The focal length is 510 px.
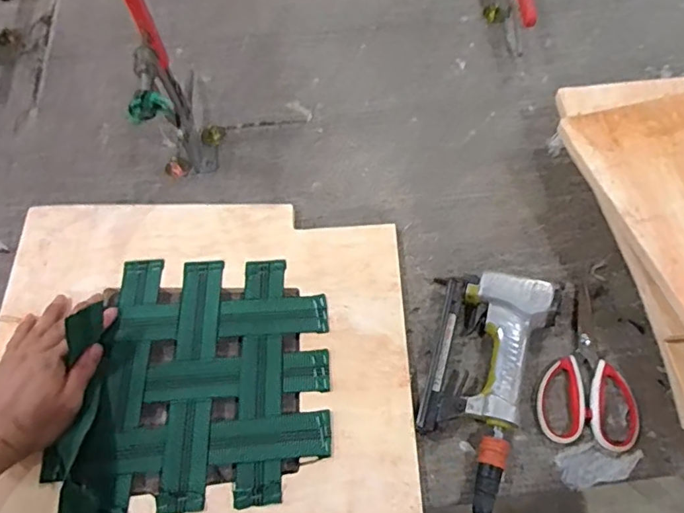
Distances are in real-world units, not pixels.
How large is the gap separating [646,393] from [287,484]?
38.9 centimetres

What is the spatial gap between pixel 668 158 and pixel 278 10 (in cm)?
66.8

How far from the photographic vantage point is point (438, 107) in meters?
0.762

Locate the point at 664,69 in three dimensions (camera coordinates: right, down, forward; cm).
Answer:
(48.0, -27.5, 75.0)

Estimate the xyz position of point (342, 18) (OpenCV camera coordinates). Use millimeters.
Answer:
(4, -390, 873)

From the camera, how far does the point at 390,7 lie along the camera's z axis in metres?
0.872

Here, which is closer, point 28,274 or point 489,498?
point 489,498

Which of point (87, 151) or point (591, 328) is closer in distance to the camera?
point (591, 328)

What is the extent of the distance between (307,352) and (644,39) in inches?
27.64

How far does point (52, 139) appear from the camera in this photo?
788mm

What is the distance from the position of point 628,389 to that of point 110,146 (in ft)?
2.434

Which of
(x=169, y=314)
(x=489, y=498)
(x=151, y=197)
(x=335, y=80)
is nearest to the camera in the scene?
(x=489, y=498)

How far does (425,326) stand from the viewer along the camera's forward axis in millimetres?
586

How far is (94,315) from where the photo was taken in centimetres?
55.4

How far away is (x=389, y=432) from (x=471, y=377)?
0.112 m

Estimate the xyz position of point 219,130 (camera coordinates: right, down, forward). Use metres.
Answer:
(-0.172, -0.177, 0.757)

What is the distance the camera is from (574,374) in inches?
21.04

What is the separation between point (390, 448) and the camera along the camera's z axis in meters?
0.511

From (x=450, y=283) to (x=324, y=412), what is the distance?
0.202 metres

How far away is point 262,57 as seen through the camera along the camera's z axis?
0.848m

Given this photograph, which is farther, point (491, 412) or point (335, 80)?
point (335, 80)

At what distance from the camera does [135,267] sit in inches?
24.92

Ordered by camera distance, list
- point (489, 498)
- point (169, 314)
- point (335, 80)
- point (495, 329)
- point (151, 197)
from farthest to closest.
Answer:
point (335, 80) → point (151, 197) → point (169, 314) → point (495, 329) → point (489, 498)
